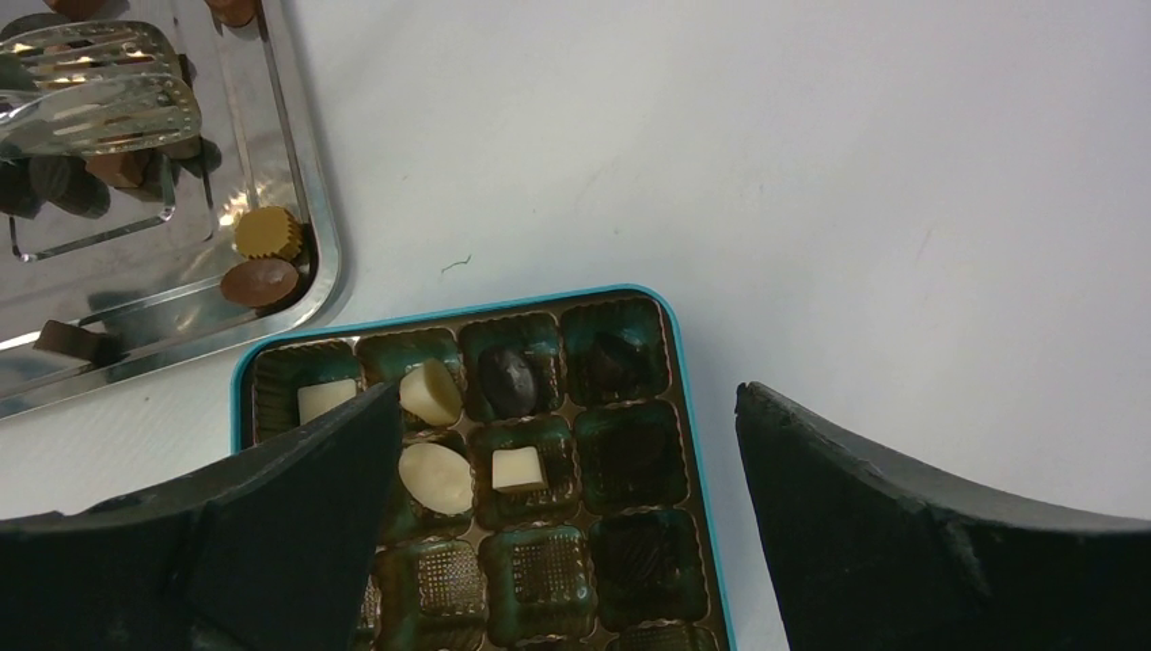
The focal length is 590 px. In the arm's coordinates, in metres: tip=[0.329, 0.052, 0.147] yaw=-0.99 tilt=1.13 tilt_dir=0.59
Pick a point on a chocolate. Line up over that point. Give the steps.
Chocolate: at (509, 385)
Going straight down, the gripper lands at: (573, 425)
Gap right in the image ~ -0.028 m
Gap up in the image ~ 0.018 m
Image right, in the arm's axes = (cos(yaw), sin(yaw)) = (cos(-0.99), sin(-0.99)) = (0.549, -0.836)
Image up, in the arm's axes = (-sin(yaw), cos(yaw)) = (0.836, 0.549)
Move = gap right * image right + gap up * image up = -0.028 * (0.549, -0.836) + 0.018 * (0.836, 0.549) = (0.000, 0.033) m
Target = tip + move = (0.329, 0.052) + (0.000, 0.033) = (0.329, 0.085) m
Length of the move = sqrt(0.000**2 + 0.033**2) = 0.033 m
Lined up already (within 0.02 m)? 0.033 >= 0.02, so no
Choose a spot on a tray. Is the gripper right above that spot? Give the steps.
Tray: at (117, 274)
Going straight down, the gripper lands at: (573, 425)
Gap right in the image ~ -0.243 m
Gap up in the image ~ 0.082 m
Image right, in the arm's axes = (cos(yaw), sin(yaw)) = (cos(-0.99), sin(-0.99)) = (0.549, -0.836)
Image up, in the arm's axes = (-sin(yaw), cos(yaw)) = (0.836, 0.549)
Move = gap right * image right + gap up * image up = -0.243 * (0.549, -0.836) + 0.082 * (0.836, 0.549) = (-0.065, 0.248) m
Target = tip + move = (0.329, 0.052) + (-0.065, 0.248) = (0.264, 0.300) m
Length of the move = sqrt((-0.065)**2 + 0.248**2) = 0.256 m
Lined up (within 0.02 m)? 0.256 >= 0.02, so no
